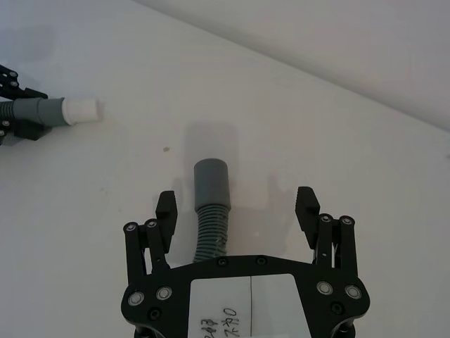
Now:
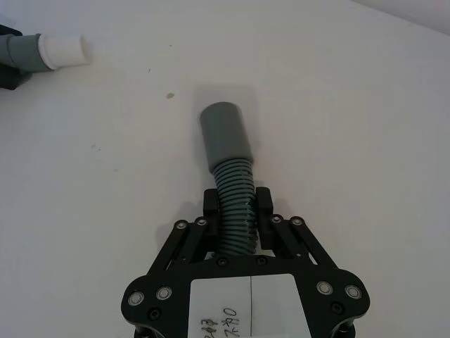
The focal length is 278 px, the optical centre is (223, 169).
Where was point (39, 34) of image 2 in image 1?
[63, 98]
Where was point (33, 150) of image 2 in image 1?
[53, 192]
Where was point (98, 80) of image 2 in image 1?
[108, 135]
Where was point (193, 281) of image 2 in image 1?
on the gripper
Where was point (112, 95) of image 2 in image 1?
[119, 148]
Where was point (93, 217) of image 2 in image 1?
[101, 249]
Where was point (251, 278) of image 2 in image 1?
on the gripper
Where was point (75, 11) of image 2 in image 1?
[90, 76]
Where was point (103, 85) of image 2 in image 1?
[112, 139]
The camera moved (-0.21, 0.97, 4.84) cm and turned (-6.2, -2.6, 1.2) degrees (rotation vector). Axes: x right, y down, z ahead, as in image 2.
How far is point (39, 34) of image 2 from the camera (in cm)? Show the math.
In image 1: (63, 98)
Lens distortion: small
With the camera's turn undone = (63, 98) rotated by (6.2, 2.6, -1.2) degrees = (73, 70)
Shift in y = 70 - 34 = 36 px
Pixels from centre = 70 - 169 = -99 px
Depth = (focal length · move down - pixels from centre · move ahead) / shift = (278 · 0.97 - (-99) · 4.84) / 36 = (269.66 - (-479.16)) / 36 = 748.82 / 36 = 20.8 cm
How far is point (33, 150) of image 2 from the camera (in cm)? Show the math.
In image 1: (53, 192)
Lens distortion: small
With the camera's turn undone = (53, 192) rotated by (6.2, 2.6, -1.2) degrees = (71, 165)
Shift in x = 71 - 33 = 38 px
Pixels from centre = 71 - 223 = -152 px
Depth = (focal length · move right - pixels from centre · move ahead) / shift = (278 · (-0.21) - (-152) · 4.84) / 38 = (-58.38 - (-735.68)) / 38 = 677.3 / 38 = 17.8 cm
